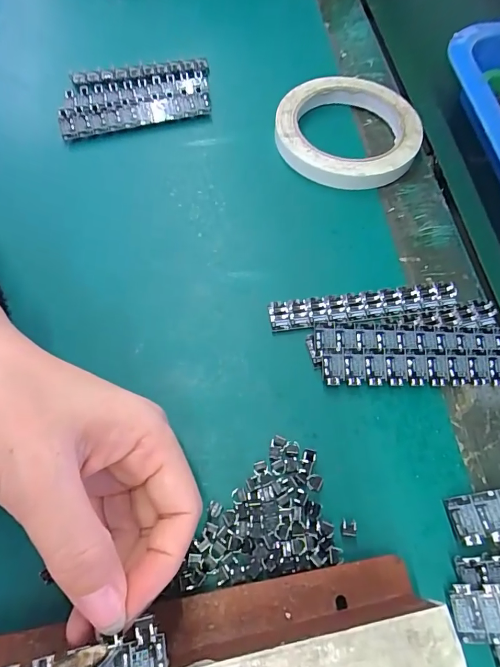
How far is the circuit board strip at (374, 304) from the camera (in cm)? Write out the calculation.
Edges: (269, 317), (456, 295)
True size: about 10.9 cm
Apparent size = sqrt((456 - 269)^2 + (317 - 295)^2) = 188 px
Focal length: about 400 px
Distance = focal length * true size / apparent size = 400 * 10.9 / 188 = 23.2 cm
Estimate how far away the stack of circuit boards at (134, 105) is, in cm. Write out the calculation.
Edges: (58, 110), (208, 82)
True size: about 11.7 cm
Apparent size = sqrt((208 - 58)^2 + (110 - 82)^2) = 153 px
Distance = focal length * true size / apparent size = 400 * 11.7 / 153 = 30.6 cm
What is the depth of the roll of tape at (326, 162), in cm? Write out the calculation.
Edges: (274, 132), (423, 132)
True size: about 10.8 cm
Apparent size = 423 - 274 = 149 px
Distance = focal length * true size / apparent size = 400 * 10.8 / 149 = 29.0 cm
